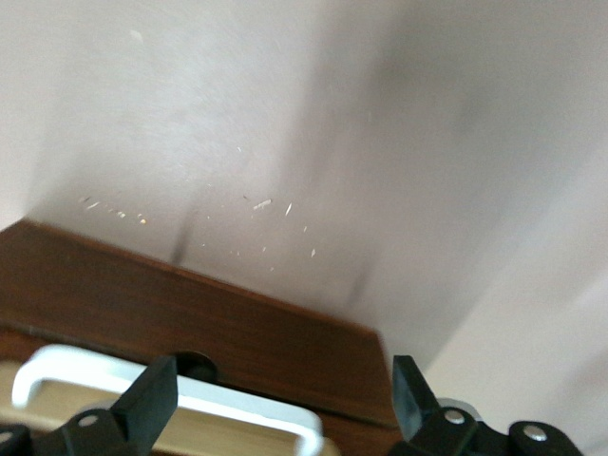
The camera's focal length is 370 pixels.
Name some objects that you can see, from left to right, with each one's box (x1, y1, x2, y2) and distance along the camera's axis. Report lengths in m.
dark brown wooden cabinet: [0, 220, 400, 456]; 0.258 m
white handle: [12, 345, 323, 456]; 0.184 m

